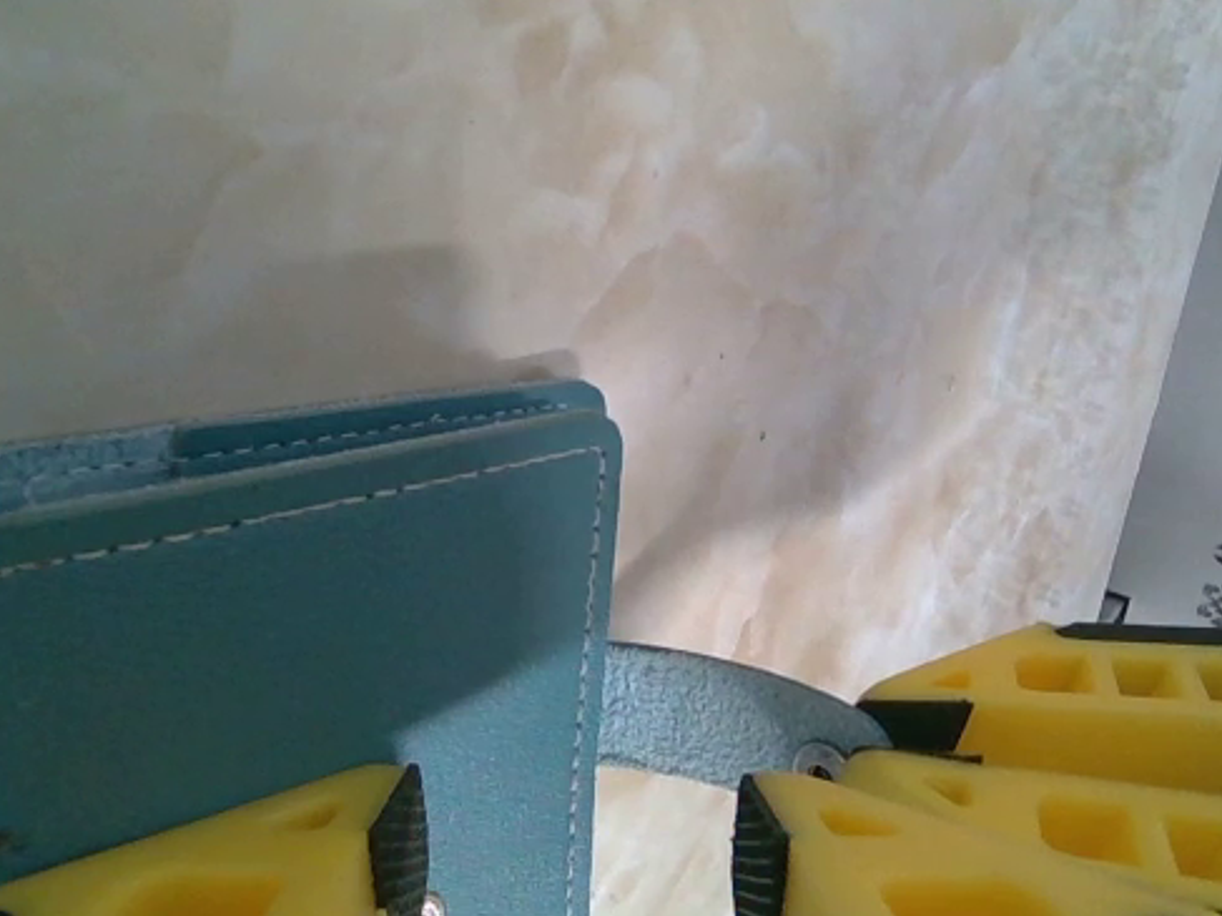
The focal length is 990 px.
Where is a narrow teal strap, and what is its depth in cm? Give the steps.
Location: (703, 718)
Edges: (730, 788), (753, 669)
Span in pixels = √((753 - 730)² + (788 - 669)²) = 121 px
Actual span ≈ 1.8 cm
Distance from the camera = focal length · actual span / span in pixels = 990 · 1.8 / 121 = 14.7 cm
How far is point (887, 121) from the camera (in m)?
0.18
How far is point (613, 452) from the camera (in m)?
0.11
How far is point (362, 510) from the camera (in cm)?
8.4
